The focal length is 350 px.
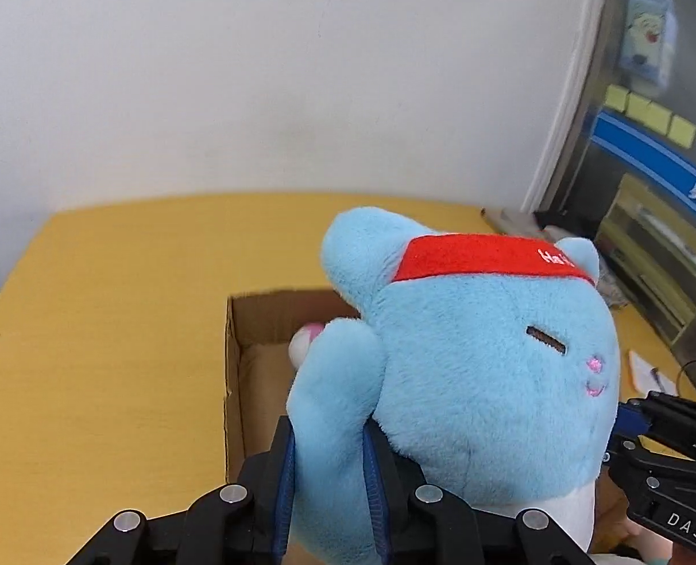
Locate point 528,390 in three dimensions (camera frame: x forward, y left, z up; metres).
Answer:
(0.087, -0.051, -0.029)

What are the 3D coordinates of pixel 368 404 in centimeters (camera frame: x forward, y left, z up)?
(9.6, -0.6, -3.5)

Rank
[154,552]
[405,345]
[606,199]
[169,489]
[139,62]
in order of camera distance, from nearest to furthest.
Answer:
[154,552] → [405,345] → [169,489] → [139,62] → [606,199]

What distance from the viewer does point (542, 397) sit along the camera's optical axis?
0.283ft

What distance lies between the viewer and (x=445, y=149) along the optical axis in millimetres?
841

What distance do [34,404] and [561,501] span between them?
0.455 meters

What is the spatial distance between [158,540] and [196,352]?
344mm

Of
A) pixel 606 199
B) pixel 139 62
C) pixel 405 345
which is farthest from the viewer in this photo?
pixel 606 199

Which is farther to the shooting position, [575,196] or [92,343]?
[575,196]

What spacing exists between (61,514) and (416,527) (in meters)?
0.329

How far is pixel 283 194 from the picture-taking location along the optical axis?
76.8cm

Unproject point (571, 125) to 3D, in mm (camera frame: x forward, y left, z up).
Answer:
(867, -699, 520)

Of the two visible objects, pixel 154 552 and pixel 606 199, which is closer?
pixel 154 552

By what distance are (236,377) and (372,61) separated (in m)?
0.690

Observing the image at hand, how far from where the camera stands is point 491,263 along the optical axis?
0.103 meters

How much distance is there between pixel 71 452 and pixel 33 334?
20.6 centimetres

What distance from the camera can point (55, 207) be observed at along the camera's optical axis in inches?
23.64

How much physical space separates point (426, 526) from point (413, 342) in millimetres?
51

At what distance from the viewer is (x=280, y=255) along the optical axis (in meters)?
0.561

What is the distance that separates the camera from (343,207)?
0.758 metres

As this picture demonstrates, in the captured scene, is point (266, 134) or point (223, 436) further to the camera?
point (266, 134)

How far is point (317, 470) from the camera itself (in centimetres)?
9.0

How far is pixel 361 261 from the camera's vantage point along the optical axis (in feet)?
0.394
